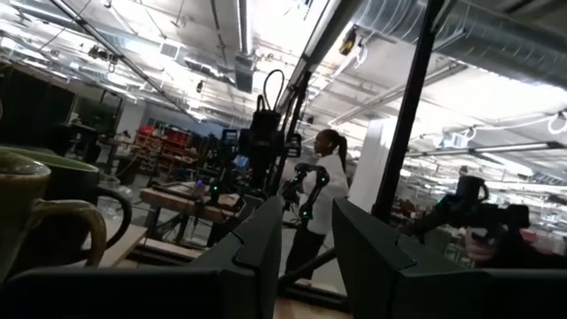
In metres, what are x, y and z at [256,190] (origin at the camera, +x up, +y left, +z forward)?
(-0.070, 0.070, 0.699)

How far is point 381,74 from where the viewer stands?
4.42 meters

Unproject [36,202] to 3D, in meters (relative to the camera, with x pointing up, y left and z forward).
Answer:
(-0.024, 0.149, 0.170)

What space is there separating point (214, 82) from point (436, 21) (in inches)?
227.21

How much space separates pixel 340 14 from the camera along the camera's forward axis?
2.19 m

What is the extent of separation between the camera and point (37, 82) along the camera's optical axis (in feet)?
18.24

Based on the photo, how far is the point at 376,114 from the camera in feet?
17.91

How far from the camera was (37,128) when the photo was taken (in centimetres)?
546.6

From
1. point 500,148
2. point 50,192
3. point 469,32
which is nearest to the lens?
point 50,192

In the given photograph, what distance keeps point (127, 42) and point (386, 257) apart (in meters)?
6.38

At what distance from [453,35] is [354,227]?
302.7 centimetres

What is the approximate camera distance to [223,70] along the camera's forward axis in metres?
5.53

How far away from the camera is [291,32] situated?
151.40 inches

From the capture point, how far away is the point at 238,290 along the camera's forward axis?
0.04m

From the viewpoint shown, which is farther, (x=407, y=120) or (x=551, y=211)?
(x=551, y=211)

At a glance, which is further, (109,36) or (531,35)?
(109,36)

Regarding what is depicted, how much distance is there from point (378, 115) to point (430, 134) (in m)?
1.00

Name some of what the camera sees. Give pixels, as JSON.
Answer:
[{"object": "person", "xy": [323, 195]}]
